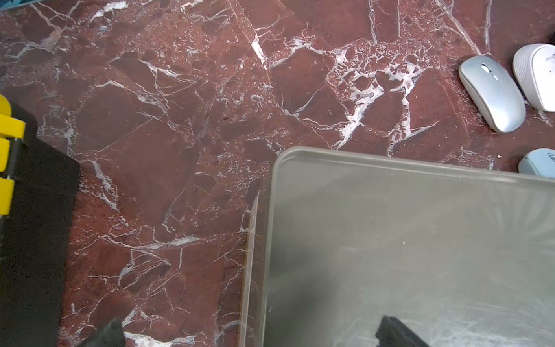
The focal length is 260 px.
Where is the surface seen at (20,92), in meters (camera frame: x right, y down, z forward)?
(-0.339, -0.100, 0.316)

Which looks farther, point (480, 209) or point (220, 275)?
point (220, 275)

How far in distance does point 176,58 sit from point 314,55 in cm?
19.7

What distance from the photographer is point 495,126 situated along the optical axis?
403mm

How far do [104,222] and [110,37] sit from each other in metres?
0.241

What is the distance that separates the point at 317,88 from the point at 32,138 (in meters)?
0.328

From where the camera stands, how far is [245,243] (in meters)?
0.322

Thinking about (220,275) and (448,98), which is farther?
(448,98)

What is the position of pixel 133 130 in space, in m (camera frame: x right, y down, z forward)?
(-0.189, -0.052, 0.329)

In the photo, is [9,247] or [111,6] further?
[111,6]

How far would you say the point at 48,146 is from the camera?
0.250 m

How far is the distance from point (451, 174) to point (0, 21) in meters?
0.547

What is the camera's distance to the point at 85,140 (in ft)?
1.037

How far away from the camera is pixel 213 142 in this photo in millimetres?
343

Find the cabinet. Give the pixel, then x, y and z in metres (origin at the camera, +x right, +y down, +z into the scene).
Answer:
(446, 272), at (0.089, 0.050, 0.150)

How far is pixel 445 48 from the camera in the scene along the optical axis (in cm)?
43.3

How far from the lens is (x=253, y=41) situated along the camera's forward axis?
384 mm

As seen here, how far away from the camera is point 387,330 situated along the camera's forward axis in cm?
9.2
